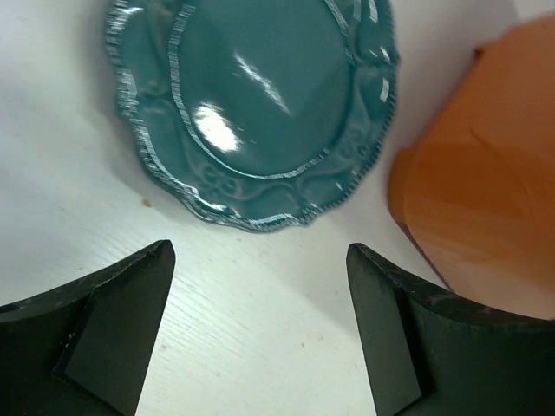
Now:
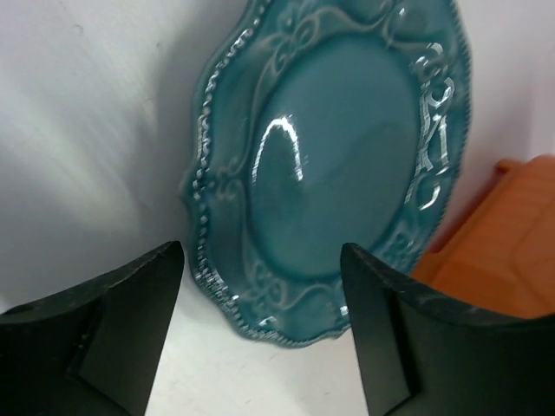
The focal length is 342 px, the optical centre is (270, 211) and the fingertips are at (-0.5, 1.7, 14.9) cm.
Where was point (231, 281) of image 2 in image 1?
[180, 175]
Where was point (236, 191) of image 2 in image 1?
[165, 109]
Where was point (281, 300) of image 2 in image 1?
[237, 192]
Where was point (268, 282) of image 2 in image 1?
[220, 179]
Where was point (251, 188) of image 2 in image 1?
[180, 105]
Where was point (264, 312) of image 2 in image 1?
[219, 200]
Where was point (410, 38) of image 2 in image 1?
out of view
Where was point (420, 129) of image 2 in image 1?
[342, 32]
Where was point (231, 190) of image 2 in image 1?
[158, 106]
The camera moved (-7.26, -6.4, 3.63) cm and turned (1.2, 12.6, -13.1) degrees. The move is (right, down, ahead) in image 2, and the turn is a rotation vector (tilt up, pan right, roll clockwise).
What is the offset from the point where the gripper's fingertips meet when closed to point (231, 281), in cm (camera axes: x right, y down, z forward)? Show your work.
Same point in image 1: (180, 175)
Lens distortion: small
Corrected for the turn = (180, 175) rotated by (-1.2, -12.6, 13.1) degrees = (105, 149)
Parallax in y = 149 - 281 = -132 px
Pixels from centre = 149 - 211 = -62 px
Depth = (focal length * move down - pixels from centre * move ahead) / parallax = (342 * (-6.4) - (-62) * 3.63) / (-132) = (-2188.8 - (-225.06)) / (-132) = -1963.74 / (-132) = 14.9 cm
Right of the camera = (x - centre x) * depth / focal length = (231 - 270) * 14.9 / 342 = -1.7 cm
Down from the camera = (y - centre y) * depth / focal length = (281 - 211) * 14.9 / 342 = 3.0 cm
From the fingertips = (right, down, depth) - fingertips = (-1.7, 3.0, 14.9) - (-0.5, 1.7, 14.9) = (-1.2, 1.3, 0.0) cm
Between the fingers? yes
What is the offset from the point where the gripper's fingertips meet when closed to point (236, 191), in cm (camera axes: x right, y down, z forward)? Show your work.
Same point in image 1: (165, 109)
Lens distortion: small
Corrected for the turn = (165, 109) rotated by (-1.2, -12.6, 13.1) degrees = (106, 76)
Parallax in x = 106 - 236 = -130 px
Pixels from centre = 106 - 270 = -164 px
Depth = (focal length * move right - pixels from centre * move ahead) / parallax = (342 * (-7.26) - (-164) * 3.63) / (-130) = (-2482.92 - (-595.32)) / (-130) = -1887.6 / (-130) = 14.5 cm
Right of the camera = (x - centre x) * depth / focal length = (236 - 270) * 14.5 / 342 = -1.4 cm
Down from the camera = (y - centre y) * depth / focal length = (191 - 211) * 14.5 / 342 = -0.8 cm
From the fingertips = (right, down, depth) - fingertips = (-1.4, -0.8, 14.5) - (-0.5, 1.7, 14.9) = (-0.9, -2.5, -0.4) cm
Between the fingers? no
